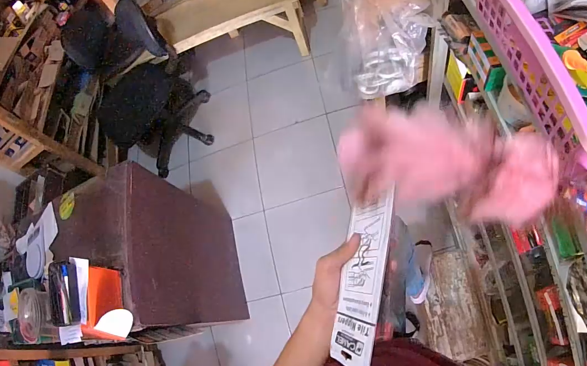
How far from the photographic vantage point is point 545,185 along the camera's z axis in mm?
256

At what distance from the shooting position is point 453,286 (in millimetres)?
1091

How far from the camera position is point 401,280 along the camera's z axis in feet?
2.240

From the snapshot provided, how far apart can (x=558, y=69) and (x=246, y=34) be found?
2144 mm

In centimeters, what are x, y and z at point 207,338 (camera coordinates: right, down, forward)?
(-46.0, 73.9, 152.7)

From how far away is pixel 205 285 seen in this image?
1289 millimetres

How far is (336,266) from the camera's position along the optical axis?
1.211 feet

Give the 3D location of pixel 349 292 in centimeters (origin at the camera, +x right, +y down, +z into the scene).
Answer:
(5.7, 11.7, 34.5)

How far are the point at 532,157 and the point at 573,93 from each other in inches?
3.96

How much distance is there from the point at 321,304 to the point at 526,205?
0.251m

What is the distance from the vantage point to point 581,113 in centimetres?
24.2

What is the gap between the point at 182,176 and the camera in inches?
74.19

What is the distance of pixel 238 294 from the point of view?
144.8cm

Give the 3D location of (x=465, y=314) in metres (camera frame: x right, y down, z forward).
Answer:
(0.599, 0.471, 1.035)

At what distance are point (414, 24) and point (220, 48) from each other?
5.399ft

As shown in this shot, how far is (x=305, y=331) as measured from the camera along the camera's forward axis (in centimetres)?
38.6
